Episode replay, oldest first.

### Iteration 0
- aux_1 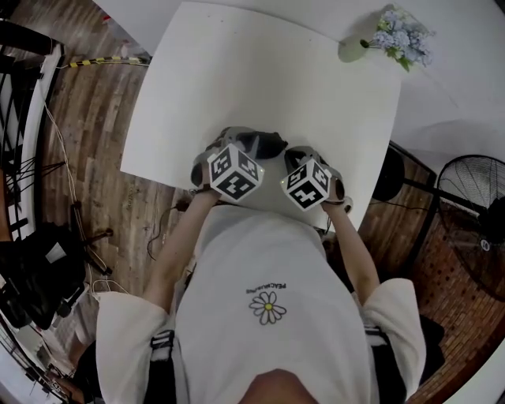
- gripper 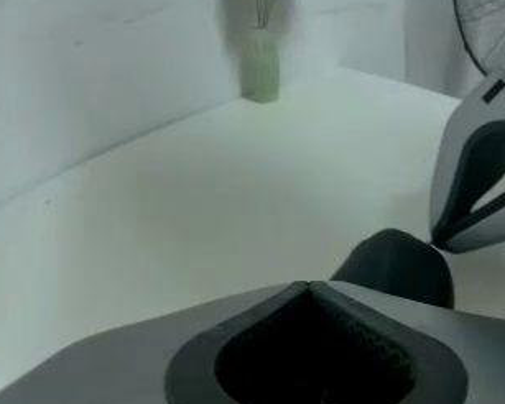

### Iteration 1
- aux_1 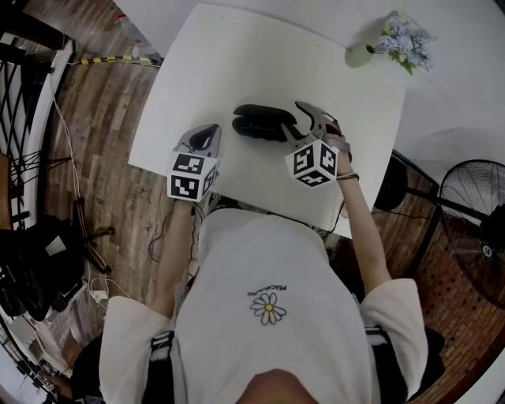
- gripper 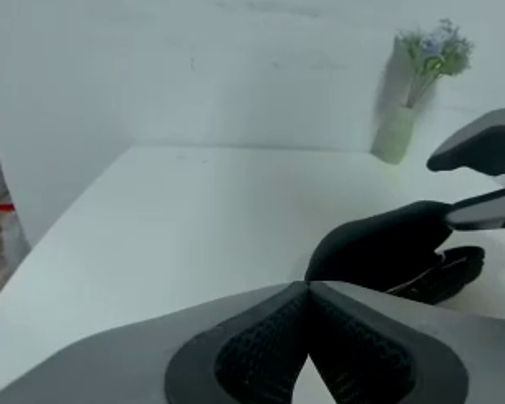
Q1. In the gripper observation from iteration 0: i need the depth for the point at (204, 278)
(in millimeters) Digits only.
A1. 200

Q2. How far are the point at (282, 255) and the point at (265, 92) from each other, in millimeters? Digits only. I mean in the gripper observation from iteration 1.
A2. 329

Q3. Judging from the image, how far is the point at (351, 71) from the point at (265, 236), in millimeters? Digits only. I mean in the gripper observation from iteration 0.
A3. 447

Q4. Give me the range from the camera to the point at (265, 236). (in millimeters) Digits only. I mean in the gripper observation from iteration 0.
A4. 216

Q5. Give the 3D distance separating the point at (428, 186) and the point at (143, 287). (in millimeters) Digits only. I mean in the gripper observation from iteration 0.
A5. 276

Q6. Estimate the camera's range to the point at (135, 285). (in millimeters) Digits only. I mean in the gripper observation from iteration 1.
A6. 224

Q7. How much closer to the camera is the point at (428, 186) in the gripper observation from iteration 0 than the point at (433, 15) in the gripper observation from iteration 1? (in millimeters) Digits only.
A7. 141

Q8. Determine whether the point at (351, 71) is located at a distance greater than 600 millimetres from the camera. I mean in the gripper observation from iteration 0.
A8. No.

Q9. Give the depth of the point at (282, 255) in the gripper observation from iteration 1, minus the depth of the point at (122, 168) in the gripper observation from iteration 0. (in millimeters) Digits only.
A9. -75

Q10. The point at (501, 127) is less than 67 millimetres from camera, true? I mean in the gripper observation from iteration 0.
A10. No.

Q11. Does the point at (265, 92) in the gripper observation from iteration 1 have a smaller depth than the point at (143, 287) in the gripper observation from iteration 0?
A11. No.

